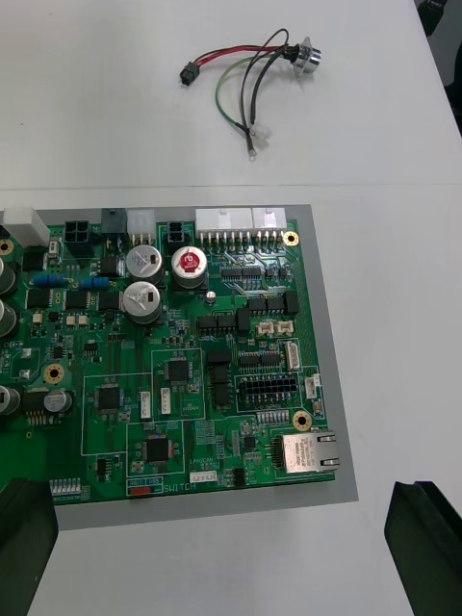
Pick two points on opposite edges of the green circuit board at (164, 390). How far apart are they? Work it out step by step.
Physical span ≈ 13.6 cm
Edges: (157, 223), (169, 493)
Apparent span = √((169 − 157)² + (493 − 223)²) = 270 px
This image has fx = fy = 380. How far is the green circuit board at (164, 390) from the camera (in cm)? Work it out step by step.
Distance = focal length × physical span ÷ apparent span = 380 × 13.6 ÷ 270 = 19.1 cm
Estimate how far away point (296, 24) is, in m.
0.496
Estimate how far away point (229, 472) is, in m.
0.176
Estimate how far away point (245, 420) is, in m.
0.183
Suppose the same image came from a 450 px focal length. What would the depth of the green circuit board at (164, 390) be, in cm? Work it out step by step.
Distance = focal length × physical span ÷ apparent span = 450 × 13.6 ÷ 270 = 22.7 cm
